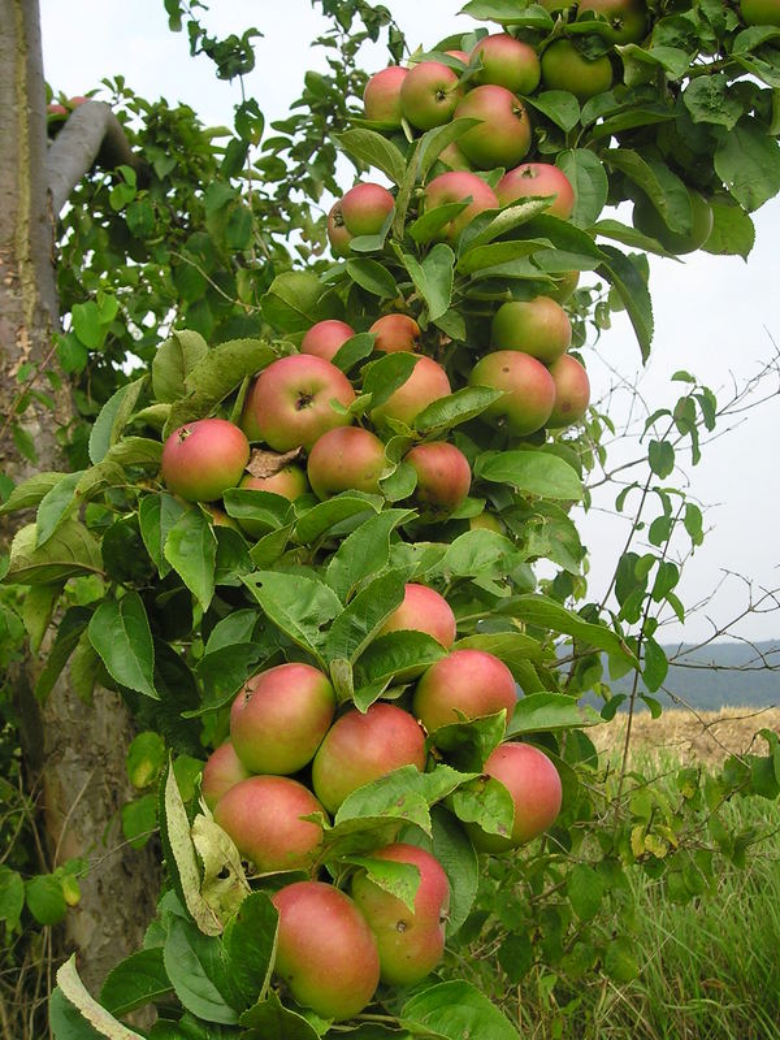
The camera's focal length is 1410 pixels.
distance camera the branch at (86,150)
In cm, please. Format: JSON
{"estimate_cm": 166.2}
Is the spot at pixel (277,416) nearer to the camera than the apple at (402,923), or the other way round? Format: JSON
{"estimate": "apple at (402,923)"}
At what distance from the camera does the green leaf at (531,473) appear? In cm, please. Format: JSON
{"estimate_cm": 90.4}
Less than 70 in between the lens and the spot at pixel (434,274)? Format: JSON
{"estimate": true}
